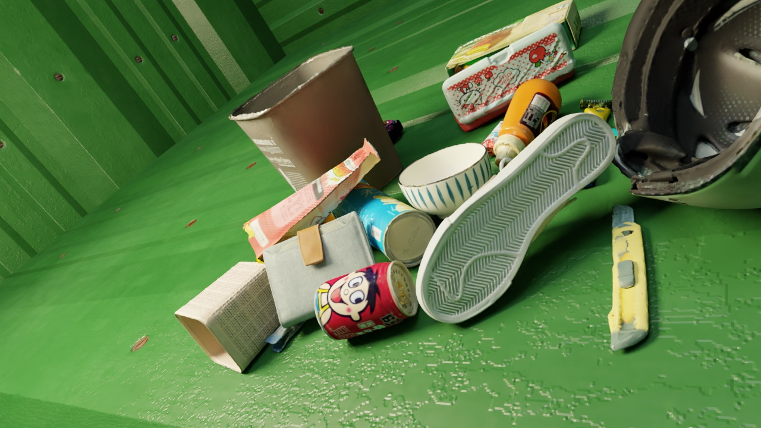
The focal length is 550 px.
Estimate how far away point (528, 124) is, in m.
0.70
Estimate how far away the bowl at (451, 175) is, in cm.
68.7
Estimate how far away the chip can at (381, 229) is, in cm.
72.5
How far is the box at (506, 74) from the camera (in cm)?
87.5
